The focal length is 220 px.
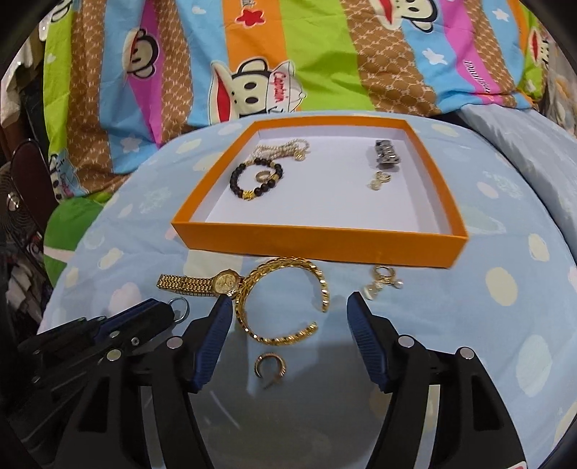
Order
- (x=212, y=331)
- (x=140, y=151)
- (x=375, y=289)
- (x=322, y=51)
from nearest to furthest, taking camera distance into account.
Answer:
(x=212, y=331)
(x=375, y=289)
(x=322, y=51)
(x=140, y=151)

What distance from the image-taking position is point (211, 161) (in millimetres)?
285

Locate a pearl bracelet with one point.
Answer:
[285, 148]

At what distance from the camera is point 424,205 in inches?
6.73

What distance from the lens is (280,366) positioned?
11.1 cm

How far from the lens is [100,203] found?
43.6cm

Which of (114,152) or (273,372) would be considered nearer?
(273,372)

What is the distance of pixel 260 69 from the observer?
37.8cm

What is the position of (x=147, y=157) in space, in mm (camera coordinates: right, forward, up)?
(-392, 493, 236)

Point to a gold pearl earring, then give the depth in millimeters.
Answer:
[382, 283], 132 millimeters

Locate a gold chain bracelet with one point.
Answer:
(278, 299)

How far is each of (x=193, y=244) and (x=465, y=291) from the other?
20.8 centimetres

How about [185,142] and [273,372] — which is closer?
[273,372]

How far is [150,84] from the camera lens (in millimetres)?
430

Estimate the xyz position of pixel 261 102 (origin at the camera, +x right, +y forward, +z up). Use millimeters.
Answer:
(-57, 396, 290)

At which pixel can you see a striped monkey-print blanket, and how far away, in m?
[289, 54], 0.357 m

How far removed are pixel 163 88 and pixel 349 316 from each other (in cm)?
67.9

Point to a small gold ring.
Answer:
(271, 364)

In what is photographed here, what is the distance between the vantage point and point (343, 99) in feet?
1.274

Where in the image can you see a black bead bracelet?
[254, 180]

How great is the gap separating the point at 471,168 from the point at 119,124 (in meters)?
0.736

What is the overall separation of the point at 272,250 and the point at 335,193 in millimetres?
84

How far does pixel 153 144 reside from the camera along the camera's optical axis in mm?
503
